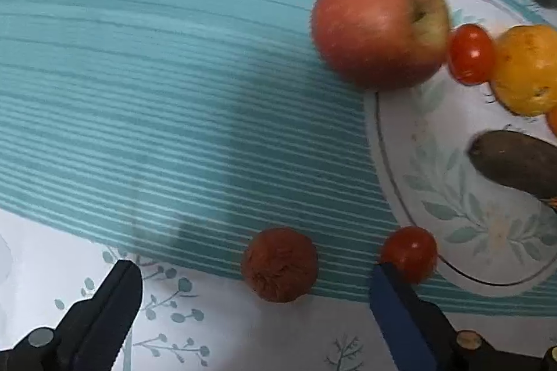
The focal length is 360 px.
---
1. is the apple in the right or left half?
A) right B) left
A)
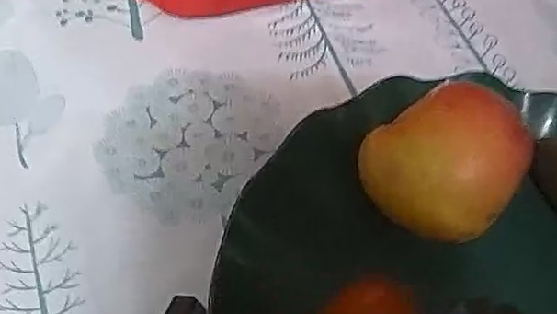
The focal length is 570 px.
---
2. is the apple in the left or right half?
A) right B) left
A)
